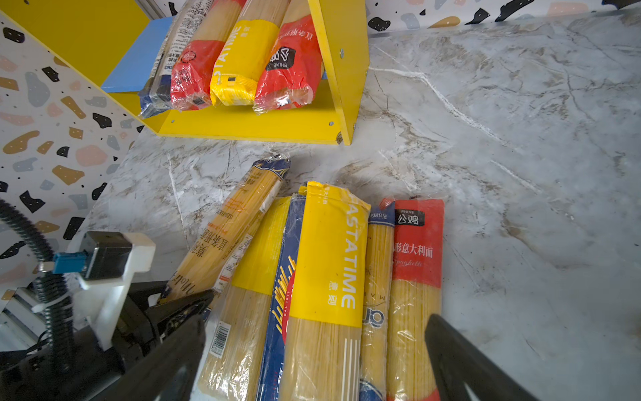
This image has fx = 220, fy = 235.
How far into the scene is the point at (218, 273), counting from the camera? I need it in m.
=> Roughly 0.295 metres
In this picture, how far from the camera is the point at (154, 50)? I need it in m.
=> Roughly 0.457 metres
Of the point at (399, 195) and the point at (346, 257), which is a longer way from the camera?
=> The point at (399, 195)
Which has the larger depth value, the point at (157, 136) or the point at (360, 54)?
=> The point at (157, 136)
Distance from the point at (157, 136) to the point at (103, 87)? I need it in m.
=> Roughly 0.149 metres
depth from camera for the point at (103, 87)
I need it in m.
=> Roughly 0.452 metres
